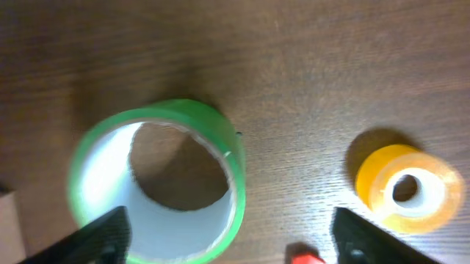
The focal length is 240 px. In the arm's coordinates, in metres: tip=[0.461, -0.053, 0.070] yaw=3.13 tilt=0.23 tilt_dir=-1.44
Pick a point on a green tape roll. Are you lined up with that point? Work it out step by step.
Green tape roll: at (201, 229)
Where the gripper would land: (234, 193)
Error right in the picture ≈ -0.021 m
Error up in the picture ≈ -0.037 m
Picture right, in the arm's axes = (cos(yaw), sin(yaw)) = (cos(3.13), sin(3.13)) = (-1.000, 0.012)
Picture up, in the arm's axes = (-sin(yaw), cos(yaw)) = (-0.012, -1.000)
Move = error right × picture right + error up × picture up = -0.021 × (-1.000, 0.012) + (-0.037) × (-0.012, -1.000) = (0.021, 0.037) m
Goal = tip + move = (0.461, -0.053) + (0.021, 0.037) = (0.482, -0.016) m
Length of the move = √(0.021² + 0.037²) = 0.043 m
Lined up (within 0.02 m)? 0.043 ≥ 0.02, so no
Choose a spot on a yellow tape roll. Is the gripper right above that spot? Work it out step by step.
Yellow tape roll: at (415, 215)
Where the gripper would land: (234, 193)
Error right in the picture ≈ 0.116 m
Error up in the picture ≈ -0.031 m
Picture right, in the arm's axes = (cos(yaw), sin(yaw)) = (cos(3.13), sin(3.13)) = (-1.000, 0.012)
Picture up, in the arm's axes = (-sin(yaw), cos(yaw)) = (-0.012, -1.000)
Move = error right × picture right + error up × picture up = 0.116 × (-1.000, 0.012) + (-0.031) × (-0.012, -1.000) = (-0.116, 0.032) m
Goal = tip + move = (0.461, -0.053) + (-0.116, 0.032) = (0.345, -0.021) m
Length of the move = √((-0.116)² + 0.032²) = 0.120 m
Lined up (within 0.02 m)? 0.120 ≥ 0.02, so no
